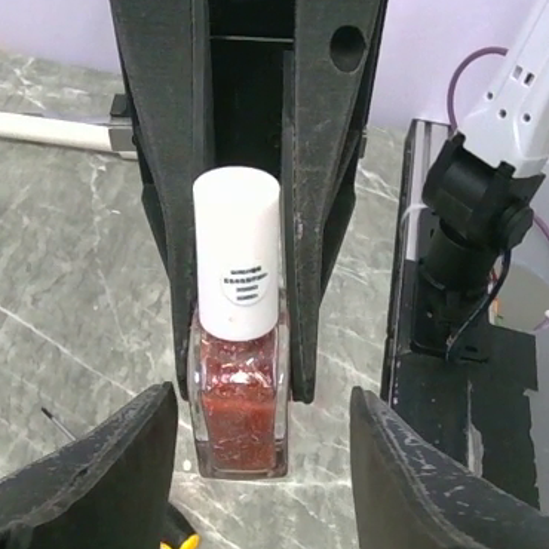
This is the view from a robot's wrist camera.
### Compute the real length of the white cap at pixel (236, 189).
3.3 cm, roughly.

